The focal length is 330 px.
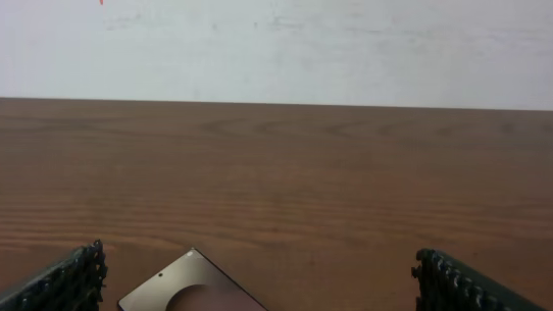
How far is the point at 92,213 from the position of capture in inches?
13.25

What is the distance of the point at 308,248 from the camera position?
0.32 meters

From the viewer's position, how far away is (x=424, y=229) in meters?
0.36

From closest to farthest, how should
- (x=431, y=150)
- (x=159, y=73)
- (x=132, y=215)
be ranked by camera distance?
(x=132, y=215), (x=431, y=150), (x=159, y=73)

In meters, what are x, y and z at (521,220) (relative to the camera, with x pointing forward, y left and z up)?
(0.387, -0.283, -0.075)

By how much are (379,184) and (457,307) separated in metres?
0.36

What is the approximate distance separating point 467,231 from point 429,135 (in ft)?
0.77

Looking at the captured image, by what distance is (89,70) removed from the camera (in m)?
0.55

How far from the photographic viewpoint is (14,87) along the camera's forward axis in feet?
1.79

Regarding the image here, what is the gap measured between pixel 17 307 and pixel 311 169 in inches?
15.30

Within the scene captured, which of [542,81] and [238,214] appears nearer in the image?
[238,214]

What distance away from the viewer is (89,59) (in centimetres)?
54.0

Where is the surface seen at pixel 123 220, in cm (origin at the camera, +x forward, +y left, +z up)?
(33.2, 15.5, -6.6)

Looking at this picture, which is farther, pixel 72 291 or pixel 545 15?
pixel 545 15

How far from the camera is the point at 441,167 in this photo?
47.2 centimetres

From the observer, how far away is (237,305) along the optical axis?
254 mm

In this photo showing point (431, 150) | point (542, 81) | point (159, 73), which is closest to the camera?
point (431, 150)

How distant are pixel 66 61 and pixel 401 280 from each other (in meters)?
0.58

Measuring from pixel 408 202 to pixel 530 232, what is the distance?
0.423 feet

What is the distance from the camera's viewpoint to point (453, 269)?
0.264ft

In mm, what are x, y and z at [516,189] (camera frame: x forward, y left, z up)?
(443, -317, -44)

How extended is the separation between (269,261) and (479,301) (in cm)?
25.0

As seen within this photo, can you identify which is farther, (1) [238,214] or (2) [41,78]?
(2) [41,78]
